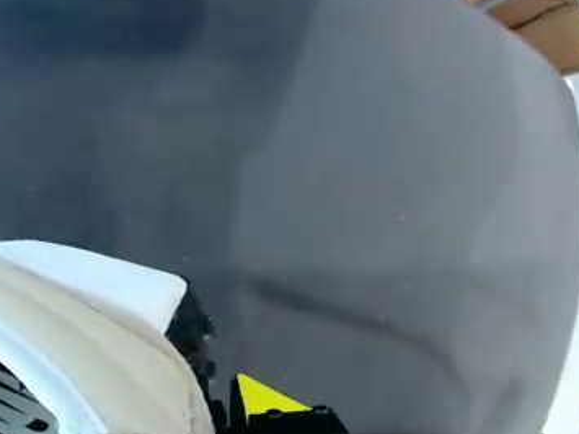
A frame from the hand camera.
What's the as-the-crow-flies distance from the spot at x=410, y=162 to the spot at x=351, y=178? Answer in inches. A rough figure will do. 2
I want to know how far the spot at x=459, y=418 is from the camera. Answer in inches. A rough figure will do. 12
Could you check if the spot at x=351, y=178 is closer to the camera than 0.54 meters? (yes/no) yes
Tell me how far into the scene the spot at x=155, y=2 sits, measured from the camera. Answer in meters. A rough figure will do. 0.19
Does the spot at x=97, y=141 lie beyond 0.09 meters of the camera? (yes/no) yes
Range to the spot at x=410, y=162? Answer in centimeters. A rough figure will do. 26
